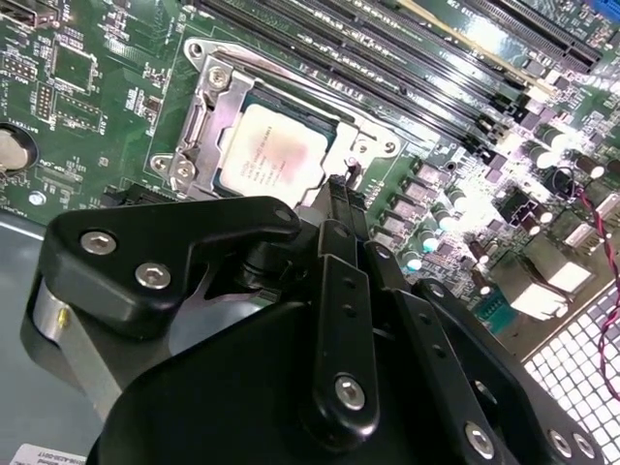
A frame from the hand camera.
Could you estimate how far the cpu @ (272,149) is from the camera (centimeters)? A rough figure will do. 17
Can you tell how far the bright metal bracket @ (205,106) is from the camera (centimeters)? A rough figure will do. 16
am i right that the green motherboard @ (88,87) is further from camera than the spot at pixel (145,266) yes
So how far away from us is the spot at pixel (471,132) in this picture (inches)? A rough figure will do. 7
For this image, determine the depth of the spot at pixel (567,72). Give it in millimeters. 160
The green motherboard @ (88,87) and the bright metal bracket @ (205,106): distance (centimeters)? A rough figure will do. 5
